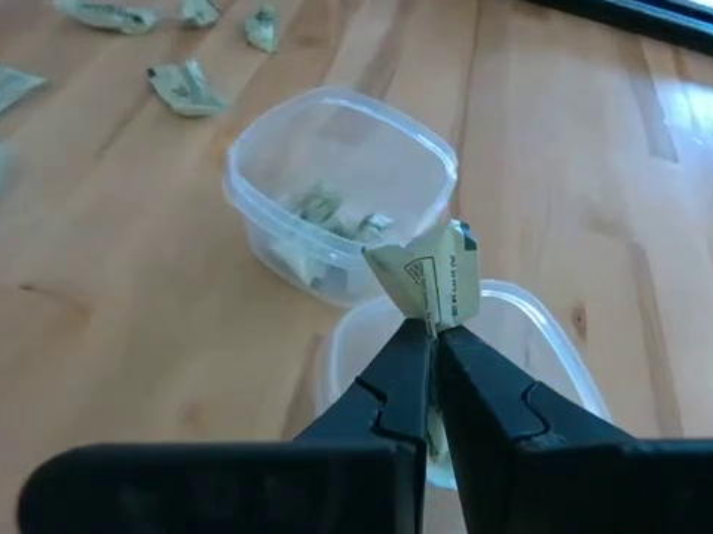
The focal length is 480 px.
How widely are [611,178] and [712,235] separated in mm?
73

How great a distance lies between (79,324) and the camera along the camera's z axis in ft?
0.67

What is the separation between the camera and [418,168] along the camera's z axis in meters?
0.23

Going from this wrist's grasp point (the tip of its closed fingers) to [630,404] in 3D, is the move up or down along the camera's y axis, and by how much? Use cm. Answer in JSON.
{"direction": "down", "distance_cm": 4.5}

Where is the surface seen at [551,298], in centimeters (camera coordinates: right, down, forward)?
(10.1, 1.7, 24.3)

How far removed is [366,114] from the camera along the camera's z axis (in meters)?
0.23

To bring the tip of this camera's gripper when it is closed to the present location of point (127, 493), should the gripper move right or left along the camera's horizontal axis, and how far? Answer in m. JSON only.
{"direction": "left", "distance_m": 0.036}

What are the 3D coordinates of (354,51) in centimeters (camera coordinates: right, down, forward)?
(-0.1, -15.9, 35.6)

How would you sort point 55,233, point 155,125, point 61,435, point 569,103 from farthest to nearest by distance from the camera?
point 569,103 → point 155,125 → point 55,233 → point 61,435

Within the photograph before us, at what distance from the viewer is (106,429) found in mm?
181

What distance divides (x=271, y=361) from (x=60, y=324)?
0.276 feet

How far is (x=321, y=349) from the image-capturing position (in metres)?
0.21

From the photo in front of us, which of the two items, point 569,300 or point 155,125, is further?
point 155,125

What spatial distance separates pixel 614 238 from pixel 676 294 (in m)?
0.05

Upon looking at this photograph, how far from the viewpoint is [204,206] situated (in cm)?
24.8

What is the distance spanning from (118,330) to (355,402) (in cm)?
16.6

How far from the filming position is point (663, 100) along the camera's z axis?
0.39 meters

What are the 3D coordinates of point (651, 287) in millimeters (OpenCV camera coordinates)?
(166, 11, 258)

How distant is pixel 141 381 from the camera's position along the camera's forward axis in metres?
0.19

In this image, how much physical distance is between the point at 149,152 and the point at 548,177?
236 millimetres

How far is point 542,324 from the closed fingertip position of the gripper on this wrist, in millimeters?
77

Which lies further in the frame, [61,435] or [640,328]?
[640,328]

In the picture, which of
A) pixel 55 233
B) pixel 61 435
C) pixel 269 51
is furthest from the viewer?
pixel 269 51

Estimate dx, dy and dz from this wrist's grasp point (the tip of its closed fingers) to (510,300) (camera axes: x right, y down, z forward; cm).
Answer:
(3.6, -0.6, 6.3)

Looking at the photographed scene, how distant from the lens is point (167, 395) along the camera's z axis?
0.19 m

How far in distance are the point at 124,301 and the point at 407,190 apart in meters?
0.14

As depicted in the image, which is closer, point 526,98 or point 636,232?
point 636,232
